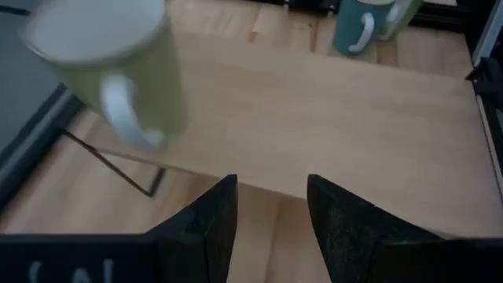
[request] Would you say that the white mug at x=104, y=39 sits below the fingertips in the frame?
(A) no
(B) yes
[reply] (A)
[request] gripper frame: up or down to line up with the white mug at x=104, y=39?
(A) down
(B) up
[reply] (B)
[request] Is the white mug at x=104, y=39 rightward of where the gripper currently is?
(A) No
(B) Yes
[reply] (A)
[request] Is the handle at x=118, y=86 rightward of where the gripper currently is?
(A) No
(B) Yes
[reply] (A)
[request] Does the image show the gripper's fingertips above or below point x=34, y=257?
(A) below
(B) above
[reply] (B)
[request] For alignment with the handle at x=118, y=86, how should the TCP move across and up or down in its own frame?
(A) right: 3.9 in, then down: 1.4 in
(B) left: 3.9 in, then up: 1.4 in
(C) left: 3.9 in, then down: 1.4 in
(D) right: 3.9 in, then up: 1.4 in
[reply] (B)
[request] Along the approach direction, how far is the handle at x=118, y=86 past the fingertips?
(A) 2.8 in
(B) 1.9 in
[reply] (A)
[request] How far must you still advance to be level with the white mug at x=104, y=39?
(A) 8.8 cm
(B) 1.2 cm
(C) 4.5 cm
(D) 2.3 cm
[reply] (A)
